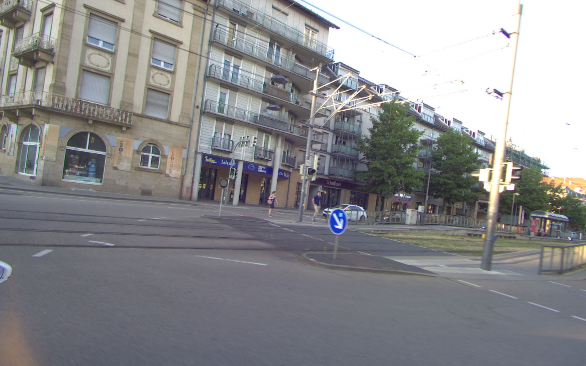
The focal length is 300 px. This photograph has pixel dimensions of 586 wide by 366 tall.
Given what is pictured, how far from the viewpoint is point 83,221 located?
28.1ft

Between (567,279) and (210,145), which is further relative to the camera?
(210,145)

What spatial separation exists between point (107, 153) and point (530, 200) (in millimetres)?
71475

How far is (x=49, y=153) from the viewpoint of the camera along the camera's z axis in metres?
18.8

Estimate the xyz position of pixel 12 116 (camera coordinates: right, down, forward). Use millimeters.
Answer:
(-19956, -5084, 21320)

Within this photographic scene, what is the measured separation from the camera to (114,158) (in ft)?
68.9

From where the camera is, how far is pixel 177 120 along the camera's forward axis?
76.2 ft

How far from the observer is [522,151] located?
67.2 m

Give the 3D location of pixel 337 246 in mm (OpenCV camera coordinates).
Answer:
(1463, 1813, 10259)

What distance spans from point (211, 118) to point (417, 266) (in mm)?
21056

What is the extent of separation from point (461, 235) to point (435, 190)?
24.1m

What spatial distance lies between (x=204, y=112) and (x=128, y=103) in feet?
17.4

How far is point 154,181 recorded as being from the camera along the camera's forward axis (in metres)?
22.5

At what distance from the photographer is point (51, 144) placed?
19.0m

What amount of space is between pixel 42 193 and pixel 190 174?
9190 mm

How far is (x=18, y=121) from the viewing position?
21529mm

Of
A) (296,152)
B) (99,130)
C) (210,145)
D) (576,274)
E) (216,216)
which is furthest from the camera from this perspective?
(296,152)

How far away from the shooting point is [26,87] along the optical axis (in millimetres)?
21499

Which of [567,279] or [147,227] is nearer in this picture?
[147,227]

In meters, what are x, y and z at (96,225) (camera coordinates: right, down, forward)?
(-5.51, 0.91, 8.38)

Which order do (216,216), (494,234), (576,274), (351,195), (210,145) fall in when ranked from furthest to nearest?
(351,195) → (210,145) → (216,216) → (576,274) → (494,234)

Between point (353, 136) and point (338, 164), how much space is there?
13.0ft

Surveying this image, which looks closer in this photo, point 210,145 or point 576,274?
point 576,274
